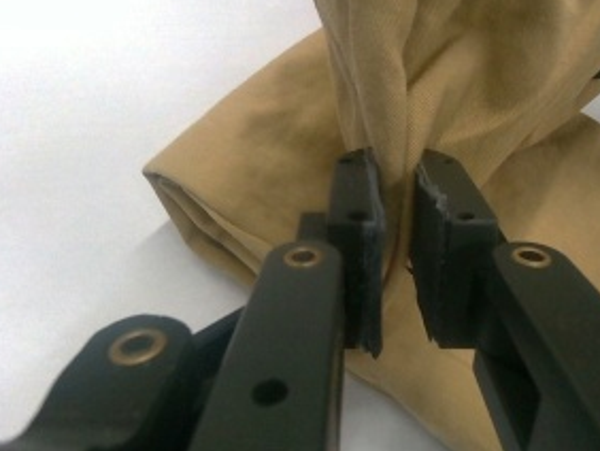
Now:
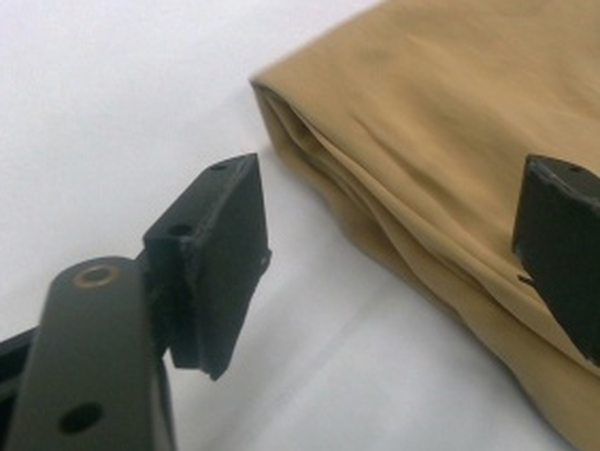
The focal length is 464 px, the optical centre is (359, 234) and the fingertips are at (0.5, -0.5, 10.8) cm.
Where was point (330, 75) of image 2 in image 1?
[223, 149]
